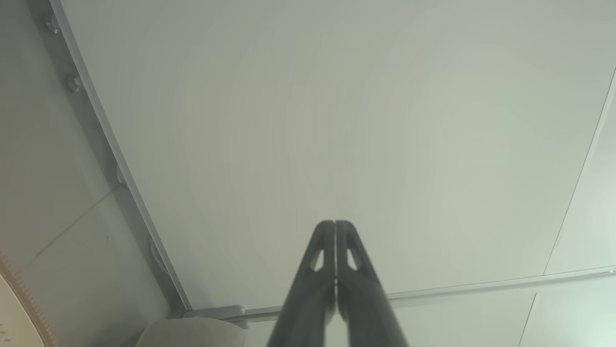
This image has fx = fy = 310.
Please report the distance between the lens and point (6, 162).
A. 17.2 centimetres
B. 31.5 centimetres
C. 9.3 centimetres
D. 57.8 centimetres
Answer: D.
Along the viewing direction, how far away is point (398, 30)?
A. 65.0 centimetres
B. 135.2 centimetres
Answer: A.
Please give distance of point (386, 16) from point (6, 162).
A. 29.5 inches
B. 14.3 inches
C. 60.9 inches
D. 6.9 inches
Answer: A.
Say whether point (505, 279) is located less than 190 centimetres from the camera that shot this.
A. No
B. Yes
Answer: B.
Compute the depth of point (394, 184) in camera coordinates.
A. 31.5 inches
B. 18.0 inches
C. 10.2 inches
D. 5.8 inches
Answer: A.
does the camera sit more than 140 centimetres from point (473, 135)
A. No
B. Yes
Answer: A.
